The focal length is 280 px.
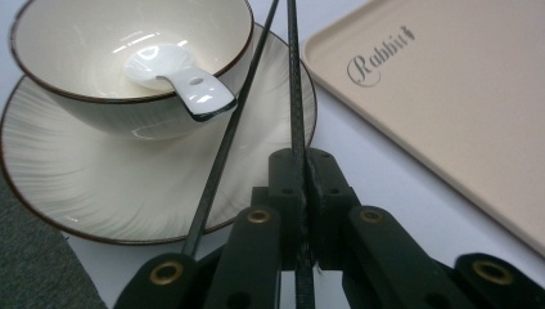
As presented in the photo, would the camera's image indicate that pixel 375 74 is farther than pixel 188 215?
Yes

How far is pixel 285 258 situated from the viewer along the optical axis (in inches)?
3.03

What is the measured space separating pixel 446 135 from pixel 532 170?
0.06 m

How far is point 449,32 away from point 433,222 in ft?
0.68

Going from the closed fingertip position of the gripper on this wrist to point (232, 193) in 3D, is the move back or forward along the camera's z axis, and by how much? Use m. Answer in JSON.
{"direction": "forward", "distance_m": 0.055}

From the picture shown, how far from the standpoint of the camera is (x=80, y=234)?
0.417ft

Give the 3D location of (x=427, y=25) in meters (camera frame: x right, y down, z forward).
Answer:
(0.156, -0.131, 0.280)

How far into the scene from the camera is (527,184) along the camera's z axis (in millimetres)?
197

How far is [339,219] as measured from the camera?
7.7 cm

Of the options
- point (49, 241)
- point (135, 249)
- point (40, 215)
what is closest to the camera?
point (40, 215)

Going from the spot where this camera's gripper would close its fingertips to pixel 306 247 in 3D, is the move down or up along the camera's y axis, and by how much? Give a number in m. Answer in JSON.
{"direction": "down", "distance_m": 0.020}

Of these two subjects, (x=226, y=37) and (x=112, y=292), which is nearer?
(x=112, y=292)

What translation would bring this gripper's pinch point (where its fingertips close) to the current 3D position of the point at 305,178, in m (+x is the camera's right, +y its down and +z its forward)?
(0.001, 0.000, -0.020)

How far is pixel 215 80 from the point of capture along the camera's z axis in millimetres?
109

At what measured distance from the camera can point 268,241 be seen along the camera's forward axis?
0.207ft

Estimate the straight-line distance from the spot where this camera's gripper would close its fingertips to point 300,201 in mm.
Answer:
35

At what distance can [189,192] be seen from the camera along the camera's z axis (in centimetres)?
16.8

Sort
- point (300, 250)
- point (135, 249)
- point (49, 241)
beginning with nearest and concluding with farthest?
point (300, 250) < point (135, 249) < point (49, 241)

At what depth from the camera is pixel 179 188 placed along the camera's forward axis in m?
0.17

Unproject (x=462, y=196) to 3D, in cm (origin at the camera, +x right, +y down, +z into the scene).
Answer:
(13.0, 2.8, 19.0)

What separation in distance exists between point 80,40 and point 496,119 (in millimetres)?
304

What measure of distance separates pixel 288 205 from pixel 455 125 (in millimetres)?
201

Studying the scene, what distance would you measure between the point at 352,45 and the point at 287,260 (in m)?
0.23

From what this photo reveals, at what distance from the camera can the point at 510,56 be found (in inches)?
10.53

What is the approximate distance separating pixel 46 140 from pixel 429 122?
0.27 metres

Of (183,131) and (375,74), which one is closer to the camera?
(183,131)

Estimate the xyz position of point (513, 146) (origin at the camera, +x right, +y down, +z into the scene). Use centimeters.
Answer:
(18.5, -0.7, 21.3)
